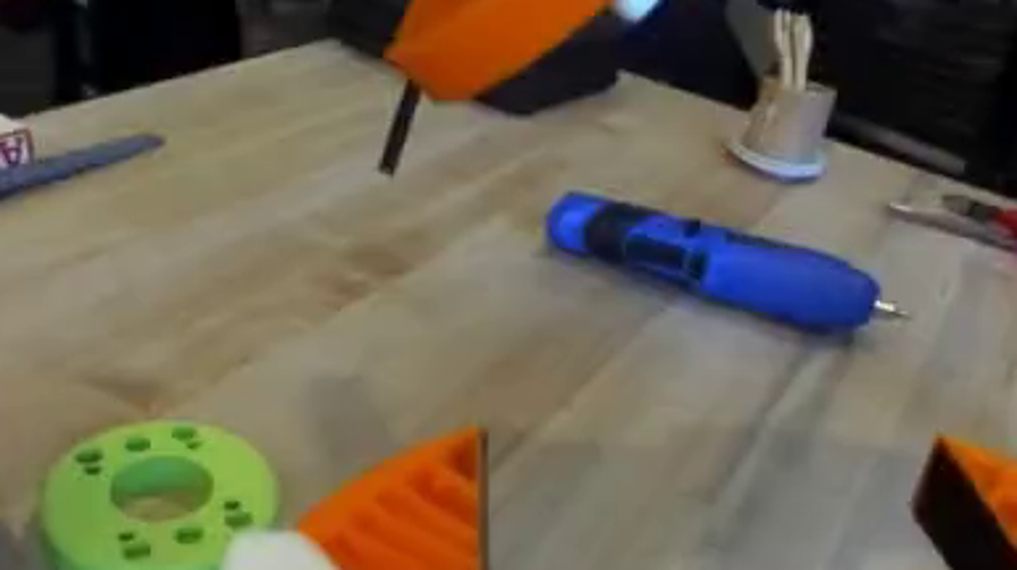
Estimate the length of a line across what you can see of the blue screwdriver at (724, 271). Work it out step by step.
Real span ≈ 4.3 cm
Endpoints: (715, 300), (737, 232)
Span in pixels = √((737 - 715)² + (300 - 232)²) = 71 px
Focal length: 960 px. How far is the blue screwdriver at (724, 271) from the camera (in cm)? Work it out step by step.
Depth = focal length × real span / span in pixels = 960 × 4.3 / 71 = 58.1 cm
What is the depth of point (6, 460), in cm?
40.0
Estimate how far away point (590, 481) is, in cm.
44.5
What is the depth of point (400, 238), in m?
0.611
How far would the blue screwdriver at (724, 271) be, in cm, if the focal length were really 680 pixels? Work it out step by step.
Depth = focal length × real span / span in pixels = 680 × 4.3 / 71 = 41.2 cm
